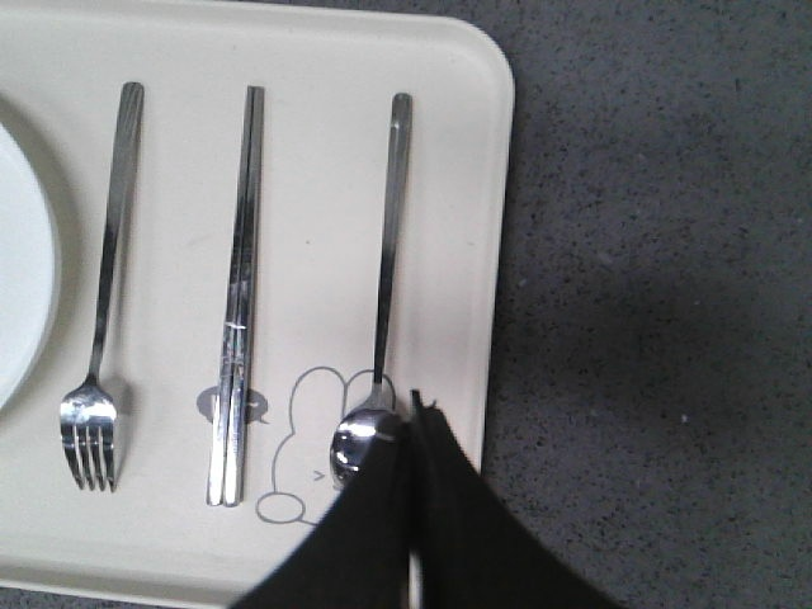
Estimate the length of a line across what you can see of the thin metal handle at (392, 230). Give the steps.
Physical size ≈ 13.3 cm
Opposite edges: (380, 384), (403, 93)
Size in the image = √((403 - 380)² + (384 - 93)²) = 292 px
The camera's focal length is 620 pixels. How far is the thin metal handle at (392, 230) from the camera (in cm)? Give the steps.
Distance from the camera = focal length × physical size / size in the image = 620 × 13.3 / 292 = 28.2 cm
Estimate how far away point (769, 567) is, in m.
0.270
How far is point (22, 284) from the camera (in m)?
0.283
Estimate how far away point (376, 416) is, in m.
0.277
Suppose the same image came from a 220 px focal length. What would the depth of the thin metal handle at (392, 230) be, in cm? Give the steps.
Distance from the camera = focal length × physical size / size in the image = 220 × 13.3 / 292 = 10.0 cm
